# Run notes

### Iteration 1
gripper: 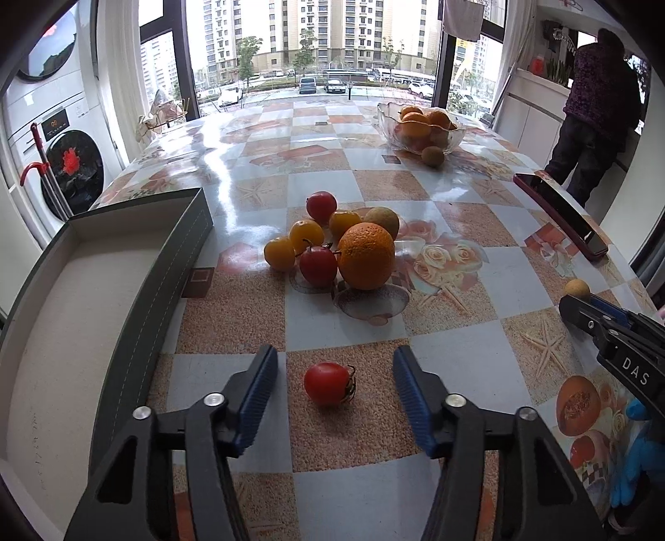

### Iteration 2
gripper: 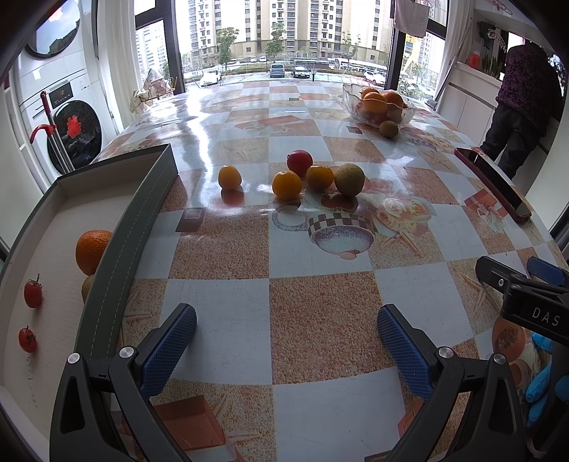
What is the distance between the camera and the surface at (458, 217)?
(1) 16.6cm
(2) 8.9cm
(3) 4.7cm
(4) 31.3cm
1

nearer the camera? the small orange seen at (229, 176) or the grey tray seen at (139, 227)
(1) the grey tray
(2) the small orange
1

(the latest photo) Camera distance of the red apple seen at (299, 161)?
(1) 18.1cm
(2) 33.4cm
1

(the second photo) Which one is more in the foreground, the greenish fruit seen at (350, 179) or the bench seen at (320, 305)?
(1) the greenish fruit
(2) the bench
2

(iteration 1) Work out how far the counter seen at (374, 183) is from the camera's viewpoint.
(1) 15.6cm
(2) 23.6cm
2

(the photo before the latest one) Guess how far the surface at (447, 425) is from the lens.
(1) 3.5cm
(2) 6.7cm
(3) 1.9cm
2

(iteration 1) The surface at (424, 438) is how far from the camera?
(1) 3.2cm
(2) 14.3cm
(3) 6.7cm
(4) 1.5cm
3

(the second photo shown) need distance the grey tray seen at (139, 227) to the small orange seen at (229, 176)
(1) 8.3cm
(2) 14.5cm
1

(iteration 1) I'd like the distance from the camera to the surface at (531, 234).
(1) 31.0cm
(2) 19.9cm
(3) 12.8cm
2

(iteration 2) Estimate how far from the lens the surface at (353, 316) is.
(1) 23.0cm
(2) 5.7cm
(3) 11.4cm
3

